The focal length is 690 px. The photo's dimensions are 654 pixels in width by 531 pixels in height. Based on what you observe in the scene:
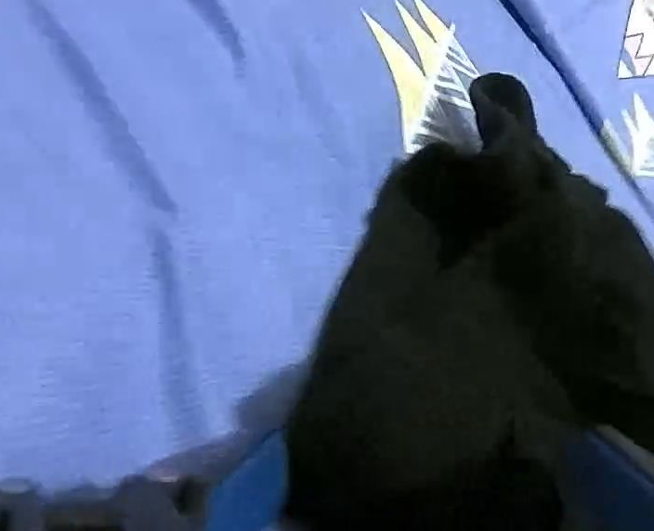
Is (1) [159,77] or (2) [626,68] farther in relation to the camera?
(2) [626,68]

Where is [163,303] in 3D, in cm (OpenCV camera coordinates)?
(-4.0, 0.9, 16.3)

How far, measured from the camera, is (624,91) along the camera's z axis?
0.538 metres

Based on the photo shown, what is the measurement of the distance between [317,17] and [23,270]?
0.582ft

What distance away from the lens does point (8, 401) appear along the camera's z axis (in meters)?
0.127

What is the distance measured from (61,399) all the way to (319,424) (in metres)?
0.056

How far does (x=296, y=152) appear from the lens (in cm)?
22.6

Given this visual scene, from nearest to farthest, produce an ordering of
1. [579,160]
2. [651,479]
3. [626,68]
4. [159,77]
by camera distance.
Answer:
[651,479] → [159,77] → [579,160] → [626,68]

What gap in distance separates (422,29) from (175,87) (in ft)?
0.617

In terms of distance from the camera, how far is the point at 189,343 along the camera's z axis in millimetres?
163

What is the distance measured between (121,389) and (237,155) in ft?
0.287

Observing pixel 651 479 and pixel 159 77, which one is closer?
pixel 651 479

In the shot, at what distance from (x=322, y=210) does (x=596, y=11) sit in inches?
17.07

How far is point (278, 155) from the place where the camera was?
22.0 centimetres

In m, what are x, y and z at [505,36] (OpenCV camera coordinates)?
(0.119, -0.159, 0.447)

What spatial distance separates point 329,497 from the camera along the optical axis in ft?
0.474

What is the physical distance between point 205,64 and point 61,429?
12.7cm

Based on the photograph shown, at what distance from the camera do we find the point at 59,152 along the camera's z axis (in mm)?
162

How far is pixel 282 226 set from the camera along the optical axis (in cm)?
20.7

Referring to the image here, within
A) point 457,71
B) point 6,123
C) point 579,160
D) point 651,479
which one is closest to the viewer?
point 651,479

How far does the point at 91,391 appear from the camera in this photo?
14.0 cm

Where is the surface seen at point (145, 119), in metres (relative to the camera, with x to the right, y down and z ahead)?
(-0.051, -0.040, 0.186)
